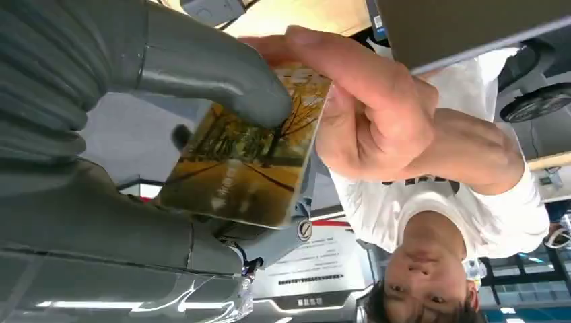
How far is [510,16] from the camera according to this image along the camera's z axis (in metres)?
0.145

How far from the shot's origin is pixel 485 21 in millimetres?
150

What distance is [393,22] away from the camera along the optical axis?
0.575ft

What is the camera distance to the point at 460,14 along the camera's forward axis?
0.157 meters

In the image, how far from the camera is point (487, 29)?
14.9 cm

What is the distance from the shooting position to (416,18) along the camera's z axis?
0.554ft

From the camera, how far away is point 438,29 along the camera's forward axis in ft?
0.528

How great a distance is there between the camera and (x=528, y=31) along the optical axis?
140mm

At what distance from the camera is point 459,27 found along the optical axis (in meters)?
0.156
